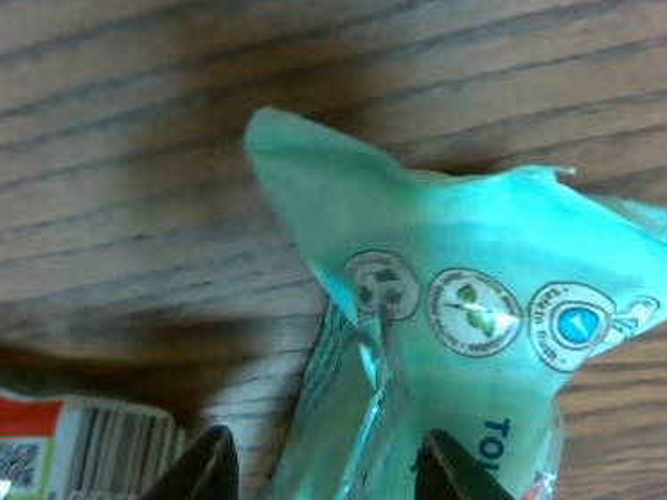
> distance from camera to the spot at pixel (653, 2)? Answer in a sentence.
Seen from the camera, the spot at pixel (653, 2) lies at a depth of 11.8 cm.
> how far behind the spot at pixel (468, 160), depth-wise, is the spot at pixel (615, 376)? Answer in a sentence.
Behind the spot at pixel (468, 160), at a greater camera distance, sits the spot at pixel (615, 376), by 2.4 cm.
> Estimate the distance that separates the spot at pixel (628, 13) and the spot at pixel (58, 448). Answer in a sentence.
The distance separating the spot at pixel (628, 13) and the spot at pixel (58, 448) is roughly 14.5 cm.
> How far from the camera would you say the spot at pixel (310, 53) is? Answer in a sentence.
From the lens, the spot at pixel (310, 53) is about 11.4 cm away.
